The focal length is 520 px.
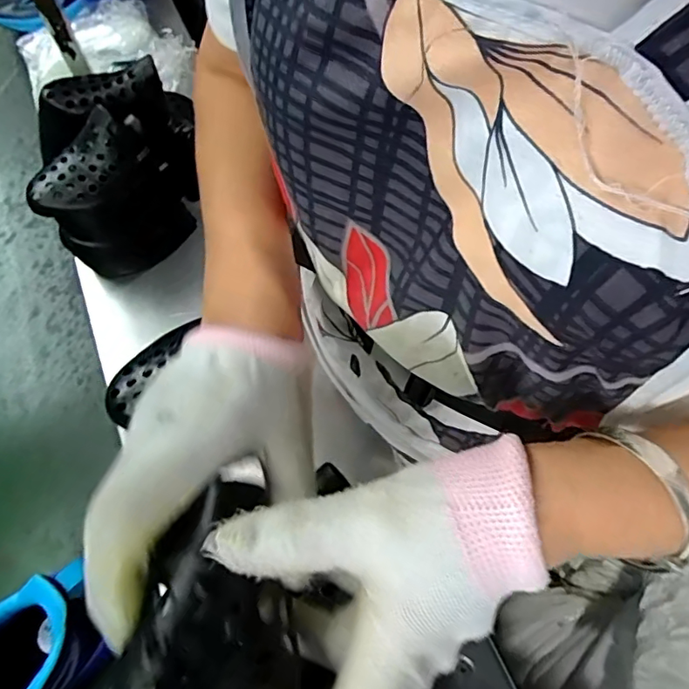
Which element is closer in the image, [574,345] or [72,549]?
[574,345]

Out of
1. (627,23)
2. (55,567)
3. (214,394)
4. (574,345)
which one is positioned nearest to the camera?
(627,23)

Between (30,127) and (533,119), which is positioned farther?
(30,127)

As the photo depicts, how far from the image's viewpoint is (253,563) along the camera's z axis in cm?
18.9

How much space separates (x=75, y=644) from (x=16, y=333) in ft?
1.16

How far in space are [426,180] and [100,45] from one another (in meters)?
0.76

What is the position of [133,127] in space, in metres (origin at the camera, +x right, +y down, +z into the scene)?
(-0.213, -0.219, 0.509)

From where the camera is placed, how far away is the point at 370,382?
37.1 cm

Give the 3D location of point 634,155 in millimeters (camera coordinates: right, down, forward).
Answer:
(76, -49, 132)

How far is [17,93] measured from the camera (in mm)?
787

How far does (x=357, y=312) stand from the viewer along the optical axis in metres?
0.29

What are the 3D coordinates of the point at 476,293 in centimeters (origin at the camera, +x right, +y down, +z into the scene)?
(5.0, -2.0, 19.5)

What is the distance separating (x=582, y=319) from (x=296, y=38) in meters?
0.14

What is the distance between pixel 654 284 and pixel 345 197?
0.436ft

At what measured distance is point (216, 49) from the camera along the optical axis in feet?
1.11

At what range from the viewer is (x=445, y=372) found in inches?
10.98

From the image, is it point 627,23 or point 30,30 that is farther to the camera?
point 30,30

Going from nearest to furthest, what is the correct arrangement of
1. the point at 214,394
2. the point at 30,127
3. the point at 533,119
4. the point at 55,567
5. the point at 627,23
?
the point at 627,23, the point at 533,119, the point at 214,394, the point at 55,567, the point at 30,127

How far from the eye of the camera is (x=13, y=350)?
0.59m

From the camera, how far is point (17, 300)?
0.62 metres

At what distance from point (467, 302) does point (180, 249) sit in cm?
48.3

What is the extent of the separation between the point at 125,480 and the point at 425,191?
15.8 cm

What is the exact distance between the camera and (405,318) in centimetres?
25.2
